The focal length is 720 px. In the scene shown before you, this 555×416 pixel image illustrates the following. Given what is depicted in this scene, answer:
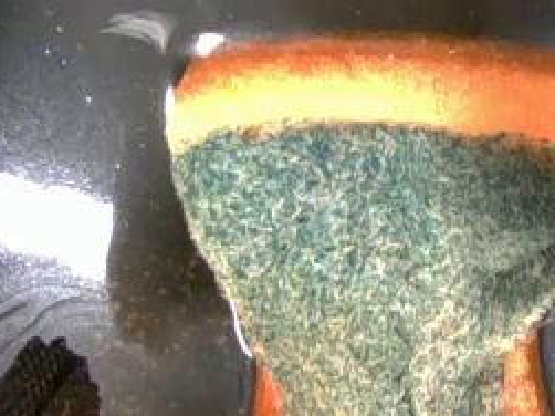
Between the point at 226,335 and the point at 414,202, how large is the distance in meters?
0.05

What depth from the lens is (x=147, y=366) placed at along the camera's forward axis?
0.13m

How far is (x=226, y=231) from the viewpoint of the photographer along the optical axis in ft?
0.30

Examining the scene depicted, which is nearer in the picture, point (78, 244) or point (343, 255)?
point (343, 255)

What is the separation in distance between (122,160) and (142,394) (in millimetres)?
43

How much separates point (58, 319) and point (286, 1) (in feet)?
0.21

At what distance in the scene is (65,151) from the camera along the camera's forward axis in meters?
0.11

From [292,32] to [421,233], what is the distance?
35 millimetres

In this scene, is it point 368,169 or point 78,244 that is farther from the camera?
point 78,244

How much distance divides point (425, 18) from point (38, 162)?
0.198 ft

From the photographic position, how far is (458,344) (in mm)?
87

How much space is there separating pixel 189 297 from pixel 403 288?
0.05 m

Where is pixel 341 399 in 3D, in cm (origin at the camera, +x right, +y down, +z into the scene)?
(0.8, 2.4, 9.3)

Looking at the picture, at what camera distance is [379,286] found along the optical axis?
0.09 metres

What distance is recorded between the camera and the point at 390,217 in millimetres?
84

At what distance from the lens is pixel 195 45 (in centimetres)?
10.3

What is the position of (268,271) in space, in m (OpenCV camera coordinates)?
(-0.001, 0.007, 0.090)

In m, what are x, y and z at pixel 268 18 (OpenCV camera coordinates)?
(-0.001, -0.026, 0.100)

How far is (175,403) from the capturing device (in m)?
0.13

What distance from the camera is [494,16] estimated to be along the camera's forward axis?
94 millimetres
